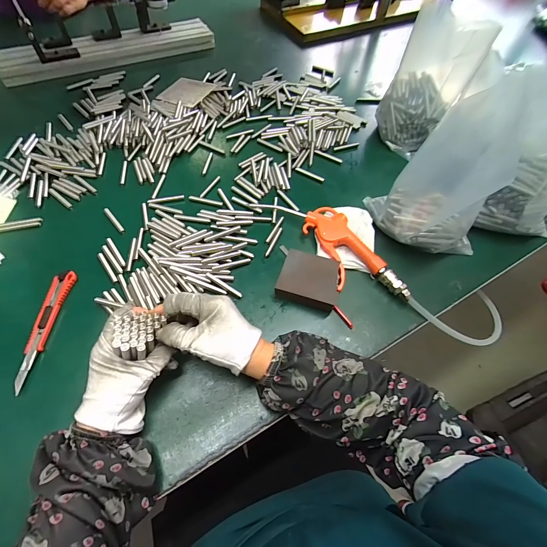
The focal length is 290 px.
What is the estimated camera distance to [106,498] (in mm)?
256

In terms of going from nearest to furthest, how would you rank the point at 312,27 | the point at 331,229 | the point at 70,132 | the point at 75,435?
the point at 75,435
the point at 331,229
the point at 70,132
the point at 312,27

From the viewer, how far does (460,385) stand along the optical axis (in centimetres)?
128.4

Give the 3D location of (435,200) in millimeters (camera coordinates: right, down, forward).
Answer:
(224, -101, 402)

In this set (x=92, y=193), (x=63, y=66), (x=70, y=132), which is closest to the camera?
(x=92, y=193)

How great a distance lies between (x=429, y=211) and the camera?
41.5 centimetres

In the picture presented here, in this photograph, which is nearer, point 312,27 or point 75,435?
point 75,435

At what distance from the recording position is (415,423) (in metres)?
0.269

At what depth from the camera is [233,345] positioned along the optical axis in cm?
29.2

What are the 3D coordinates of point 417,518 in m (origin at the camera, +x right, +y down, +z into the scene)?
(0.115, 0.195, 0.232)

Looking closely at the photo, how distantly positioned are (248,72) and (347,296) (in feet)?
2.087

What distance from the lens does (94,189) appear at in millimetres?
490

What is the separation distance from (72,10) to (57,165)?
2.126 feet

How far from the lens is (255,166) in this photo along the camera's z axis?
1.740ft

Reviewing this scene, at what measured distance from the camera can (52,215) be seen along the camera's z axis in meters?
0.461

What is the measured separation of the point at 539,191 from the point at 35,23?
3.407 ft

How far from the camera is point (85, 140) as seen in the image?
54.5 centimetres

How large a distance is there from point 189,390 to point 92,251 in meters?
0.251

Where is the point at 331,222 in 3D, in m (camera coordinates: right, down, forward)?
(0.090, -0.079, 0.447)

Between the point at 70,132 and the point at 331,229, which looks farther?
the point at 70,132

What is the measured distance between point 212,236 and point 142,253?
0.103m

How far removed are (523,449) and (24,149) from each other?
161.5 centimetres

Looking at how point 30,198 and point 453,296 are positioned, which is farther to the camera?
point 30,198
